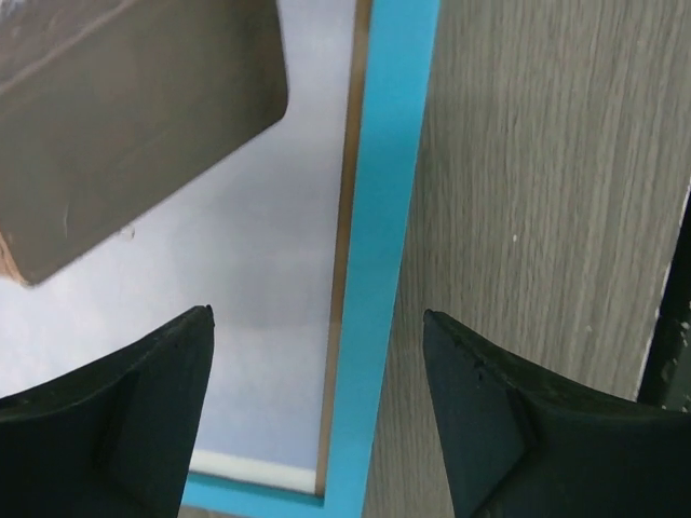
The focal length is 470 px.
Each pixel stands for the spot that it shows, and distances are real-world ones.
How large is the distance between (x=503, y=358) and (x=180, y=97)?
0.488ft

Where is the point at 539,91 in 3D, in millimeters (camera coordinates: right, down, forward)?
(66, -57, 162)

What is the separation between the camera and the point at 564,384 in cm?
8.9

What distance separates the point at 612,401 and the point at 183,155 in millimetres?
168

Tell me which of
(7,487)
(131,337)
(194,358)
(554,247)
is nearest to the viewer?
(7,487)

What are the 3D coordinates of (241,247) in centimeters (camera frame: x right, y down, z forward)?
(-4.5, -0.5, 20.1)

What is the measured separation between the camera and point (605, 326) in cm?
19.8

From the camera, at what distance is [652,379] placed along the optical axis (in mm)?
207

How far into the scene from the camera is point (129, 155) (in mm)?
189

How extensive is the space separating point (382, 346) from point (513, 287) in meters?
0.059

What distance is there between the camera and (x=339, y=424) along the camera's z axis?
21.5 centimetres

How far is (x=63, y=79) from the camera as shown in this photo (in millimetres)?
178

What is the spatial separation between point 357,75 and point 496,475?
0.435 ft

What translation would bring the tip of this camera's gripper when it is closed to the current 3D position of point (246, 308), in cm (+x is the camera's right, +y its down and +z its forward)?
(-3.7, 0.4, 6.5)

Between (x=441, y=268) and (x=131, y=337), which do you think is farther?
(x=131, y=337)

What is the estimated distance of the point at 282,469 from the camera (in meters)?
0.253

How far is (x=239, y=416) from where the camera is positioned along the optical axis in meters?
0.244

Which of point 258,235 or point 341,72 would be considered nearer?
point 341,72

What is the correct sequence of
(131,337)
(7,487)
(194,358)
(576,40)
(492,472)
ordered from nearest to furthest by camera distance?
1. (7,487)
2. (492,472)
3. (194,358)
4. (576,40)
5. (131,337)

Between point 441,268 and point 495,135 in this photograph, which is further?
point 441,268

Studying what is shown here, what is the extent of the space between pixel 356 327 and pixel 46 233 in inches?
5.90

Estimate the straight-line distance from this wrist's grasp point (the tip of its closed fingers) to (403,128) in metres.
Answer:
0.068

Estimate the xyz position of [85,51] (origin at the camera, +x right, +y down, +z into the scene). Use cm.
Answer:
(-9.9, -7.9, 17.3)

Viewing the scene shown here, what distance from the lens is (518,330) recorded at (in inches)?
8.00

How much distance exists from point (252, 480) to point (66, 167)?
0.186 metres

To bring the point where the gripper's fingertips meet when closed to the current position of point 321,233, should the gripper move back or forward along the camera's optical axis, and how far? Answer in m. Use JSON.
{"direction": "forward", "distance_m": 0.045}

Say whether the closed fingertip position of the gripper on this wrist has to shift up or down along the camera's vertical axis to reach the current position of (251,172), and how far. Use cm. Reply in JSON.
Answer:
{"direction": "up", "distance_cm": 5.4}
